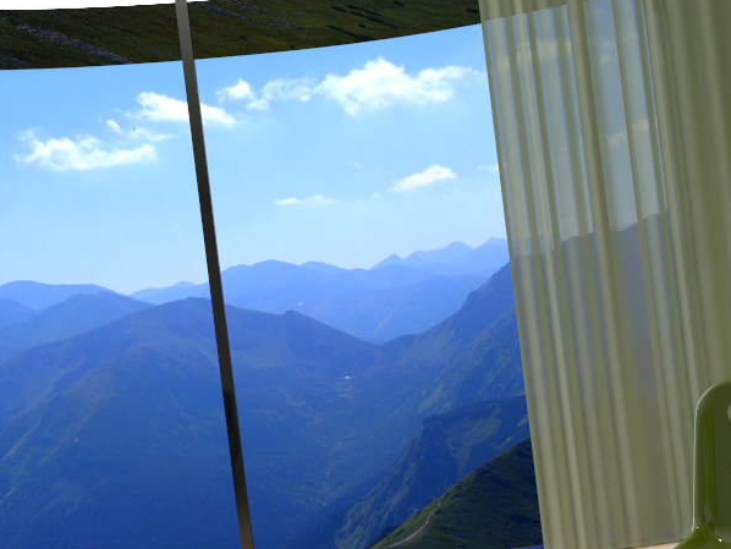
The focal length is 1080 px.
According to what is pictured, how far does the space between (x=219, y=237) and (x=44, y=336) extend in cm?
182

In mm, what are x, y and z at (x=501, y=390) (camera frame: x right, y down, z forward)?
(1277, 1089, 10104)

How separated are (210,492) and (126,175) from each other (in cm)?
304

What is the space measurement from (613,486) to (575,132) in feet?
4.34

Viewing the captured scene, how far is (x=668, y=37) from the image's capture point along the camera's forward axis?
4.14 metres

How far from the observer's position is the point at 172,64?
1026 centimetres

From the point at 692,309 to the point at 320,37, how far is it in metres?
7.00

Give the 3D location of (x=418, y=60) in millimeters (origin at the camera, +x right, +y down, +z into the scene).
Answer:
(502, -2009, 10342)

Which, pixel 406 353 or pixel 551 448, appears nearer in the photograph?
pixel 551 448

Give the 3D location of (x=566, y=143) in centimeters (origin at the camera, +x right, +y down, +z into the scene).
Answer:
(74, -48, 403)

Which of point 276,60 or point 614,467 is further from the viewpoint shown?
point 276,60

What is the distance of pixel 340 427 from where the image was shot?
10200 millimetres

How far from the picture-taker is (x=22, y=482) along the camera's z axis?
958 cm

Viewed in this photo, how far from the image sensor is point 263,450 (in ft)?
33.2

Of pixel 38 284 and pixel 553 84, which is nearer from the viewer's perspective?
pixel 553 84

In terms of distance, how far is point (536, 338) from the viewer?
399cm

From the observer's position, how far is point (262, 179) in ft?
33.8

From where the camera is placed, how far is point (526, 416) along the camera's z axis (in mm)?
10045

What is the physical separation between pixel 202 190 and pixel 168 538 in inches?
259

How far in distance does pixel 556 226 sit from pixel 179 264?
6.56 m

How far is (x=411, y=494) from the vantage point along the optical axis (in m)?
10.2
